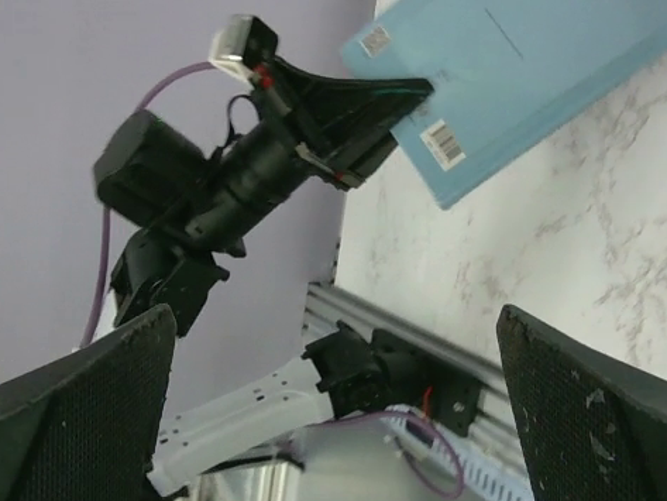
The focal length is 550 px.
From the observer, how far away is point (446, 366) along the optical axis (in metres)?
0.638

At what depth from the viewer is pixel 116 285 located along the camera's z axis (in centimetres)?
44.9

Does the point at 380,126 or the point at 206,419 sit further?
the point at 206,419

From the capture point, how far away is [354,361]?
60.4 centimetres

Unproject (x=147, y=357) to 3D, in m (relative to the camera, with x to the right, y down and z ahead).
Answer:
(-0.042, 0.024, 0.126)

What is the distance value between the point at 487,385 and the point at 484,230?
169 mm

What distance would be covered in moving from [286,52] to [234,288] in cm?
38.2

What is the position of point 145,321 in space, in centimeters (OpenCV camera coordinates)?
(-4.5, 1.7, 13.2)

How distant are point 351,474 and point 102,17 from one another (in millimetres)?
720

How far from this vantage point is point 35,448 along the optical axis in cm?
8.2

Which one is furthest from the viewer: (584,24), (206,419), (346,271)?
(346,271)

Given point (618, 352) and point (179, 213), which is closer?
point (179, 213)

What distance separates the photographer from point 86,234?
76.4 centimetres

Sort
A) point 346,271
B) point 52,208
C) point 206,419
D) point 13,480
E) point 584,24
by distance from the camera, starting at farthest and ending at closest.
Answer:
point 346,271 → point 52,208 → point 206,419 → point 584,24 → point 13,480

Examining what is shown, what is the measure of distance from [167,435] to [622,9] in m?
0.532

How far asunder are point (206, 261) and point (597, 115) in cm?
37.3

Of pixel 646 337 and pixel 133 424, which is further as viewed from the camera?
pixel 646 337

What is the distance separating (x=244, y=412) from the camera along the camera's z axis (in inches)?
22.46

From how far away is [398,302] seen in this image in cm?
74.2

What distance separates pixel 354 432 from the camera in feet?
2.631

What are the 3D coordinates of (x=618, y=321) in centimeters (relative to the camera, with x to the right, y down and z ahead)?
(24.6, 6.1, 47.2)

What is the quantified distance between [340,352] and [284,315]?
343 mm

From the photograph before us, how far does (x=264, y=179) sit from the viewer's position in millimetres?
404
